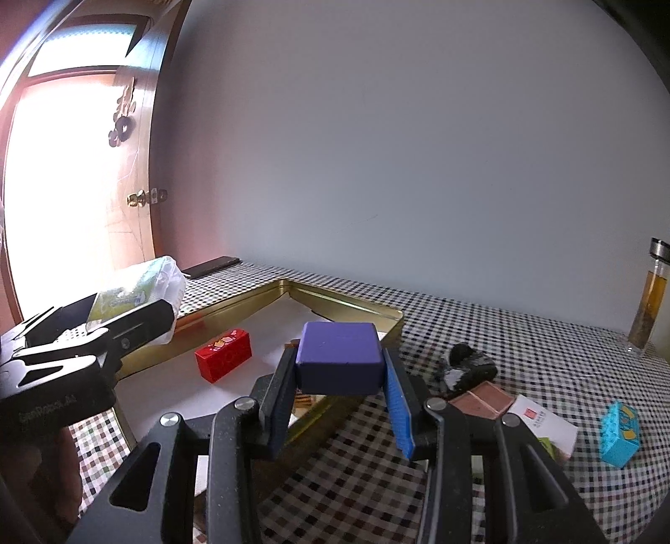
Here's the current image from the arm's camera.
Query: open gripper how much for the purple block?
Result: 0.037 m
Query: Camera distance of the purple block?
Result: 0.106 m
